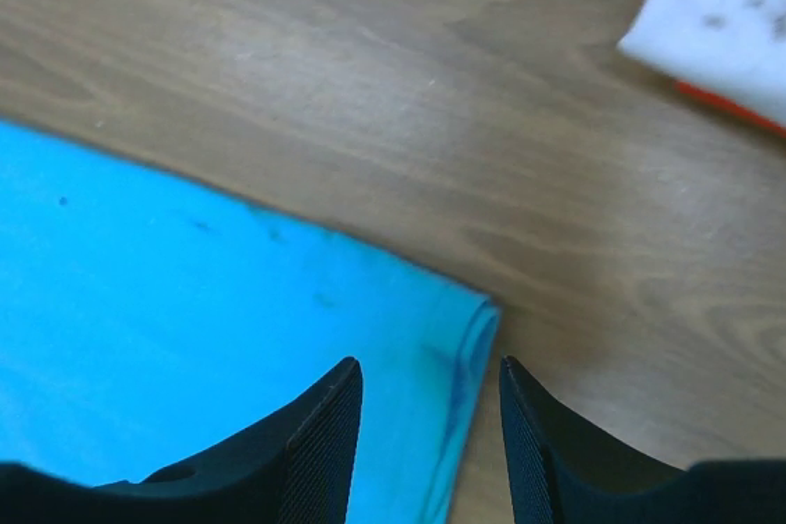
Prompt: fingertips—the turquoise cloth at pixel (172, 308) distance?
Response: 115 millimeters.

